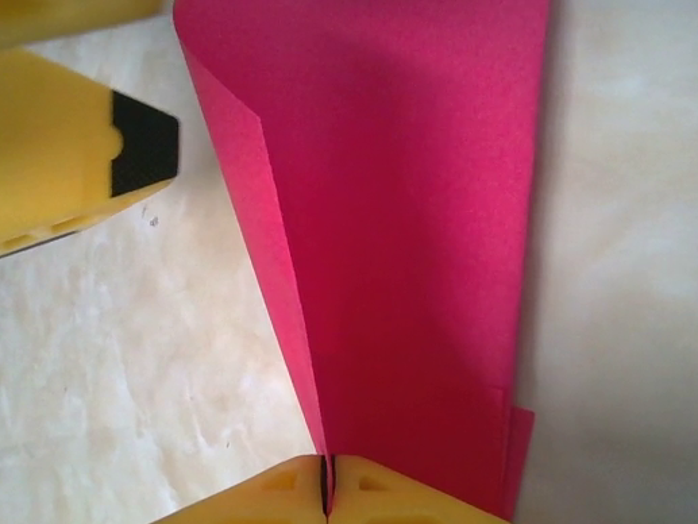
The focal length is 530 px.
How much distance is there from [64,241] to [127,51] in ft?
0.280

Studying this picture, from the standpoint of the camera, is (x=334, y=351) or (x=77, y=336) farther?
(x=77, y=336)

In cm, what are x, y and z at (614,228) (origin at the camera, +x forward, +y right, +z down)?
(7.9, 3.9, -0.5)

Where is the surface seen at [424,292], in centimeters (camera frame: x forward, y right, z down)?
(9.4, 1.3, 0.5)

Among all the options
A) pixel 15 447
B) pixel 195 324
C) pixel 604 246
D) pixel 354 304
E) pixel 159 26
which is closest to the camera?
pixel 604 246

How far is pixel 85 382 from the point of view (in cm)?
18.9

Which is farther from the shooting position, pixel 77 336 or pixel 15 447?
pixel 15 447

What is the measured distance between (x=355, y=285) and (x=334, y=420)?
0.085ft

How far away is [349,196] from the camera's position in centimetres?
10.6

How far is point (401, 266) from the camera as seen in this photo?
0.320 feet

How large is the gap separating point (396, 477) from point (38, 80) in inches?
4.22

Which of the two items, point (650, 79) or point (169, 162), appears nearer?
point (650, 79)

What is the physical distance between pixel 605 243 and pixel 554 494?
0.038 metres

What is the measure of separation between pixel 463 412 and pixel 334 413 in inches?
1.01

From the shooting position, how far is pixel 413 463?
3.55 inches

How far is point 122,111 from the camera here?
0.117m

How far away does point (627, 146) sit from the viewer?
0.080 metres

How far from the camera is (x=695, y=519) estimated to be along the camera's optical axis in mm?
66

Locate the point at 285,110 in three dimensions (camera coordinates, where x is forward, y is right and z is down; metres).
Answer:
(0.119, -0.014, -0.034)

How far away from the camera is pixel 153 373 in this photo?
0.519 feet

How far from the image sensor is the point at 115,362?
17.6cm

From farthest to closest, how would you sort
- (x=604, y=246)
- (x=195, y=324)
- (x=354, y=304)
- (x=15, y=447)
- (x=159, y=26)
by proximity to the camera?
(x=15, y=447) > (x=159, y=26) > (x=195, y=324) > (x=354, y=304) > (x=604, y=246)
